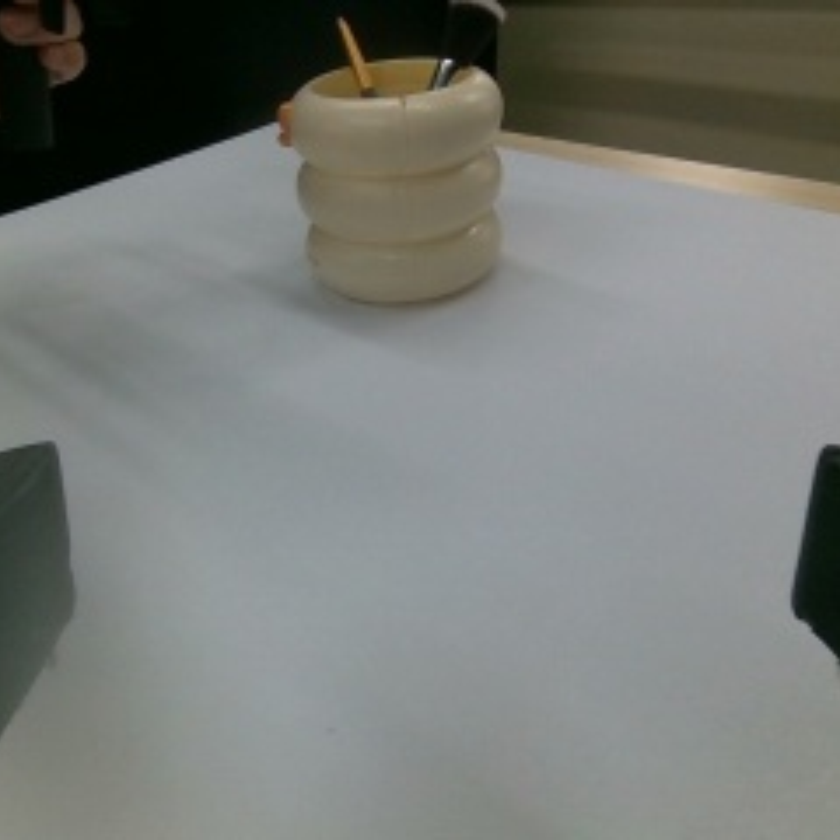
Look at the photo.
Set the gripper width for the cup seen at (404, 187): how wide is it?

9.5 cm

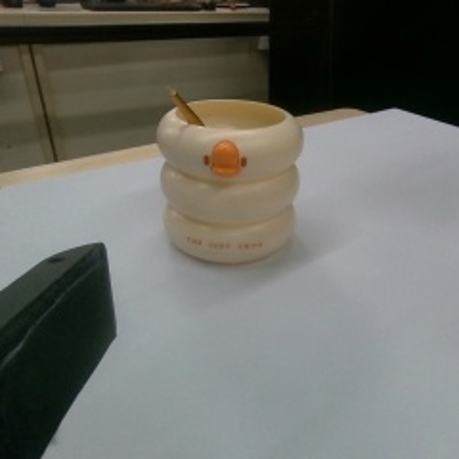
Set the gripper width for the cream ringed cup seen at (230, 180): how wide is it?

9.6 cm

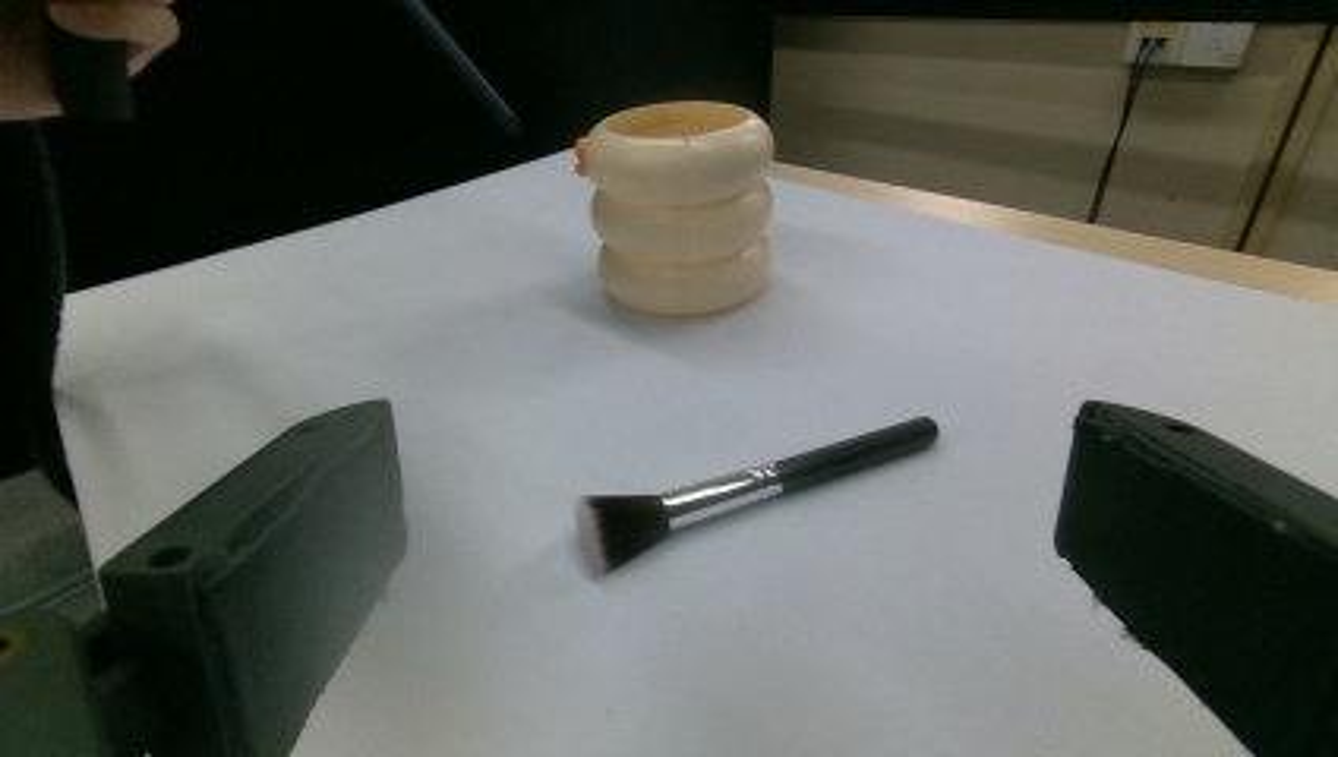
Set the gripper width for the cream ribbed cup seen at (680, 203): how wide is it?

9.6 cm

